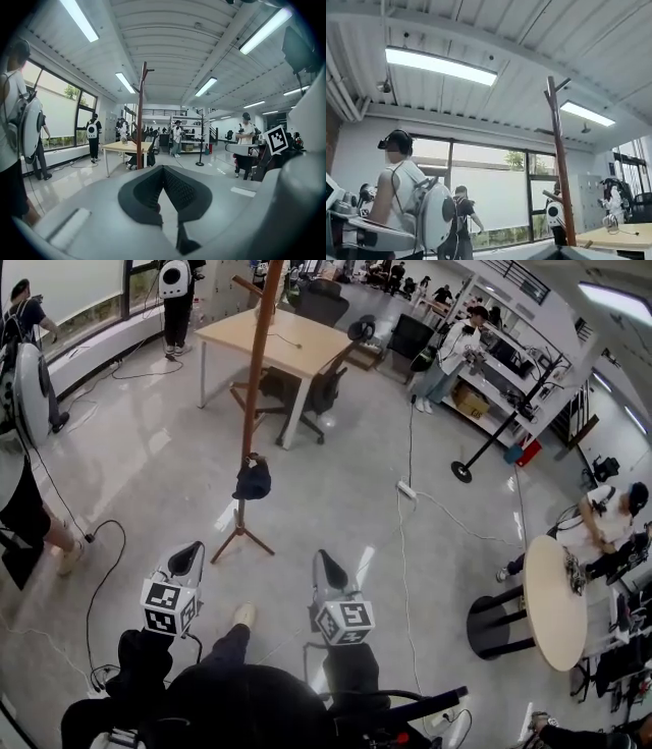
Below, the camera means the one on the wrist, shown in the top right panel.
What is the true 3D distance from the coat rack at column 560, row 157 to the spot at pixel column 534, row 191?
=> 3.23 metres
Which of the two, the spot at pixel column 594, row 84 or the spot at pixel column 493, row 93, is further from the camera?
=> the spot at pixel column 493, row 93
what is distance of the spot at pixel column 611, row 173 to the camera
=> 3.93 metres
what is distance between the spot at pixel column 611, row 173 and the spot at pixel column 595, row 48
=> 4.09 metres
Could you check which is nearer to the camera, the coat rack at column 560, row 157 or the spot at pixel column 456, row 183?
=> the coat rack at column 560, row 157
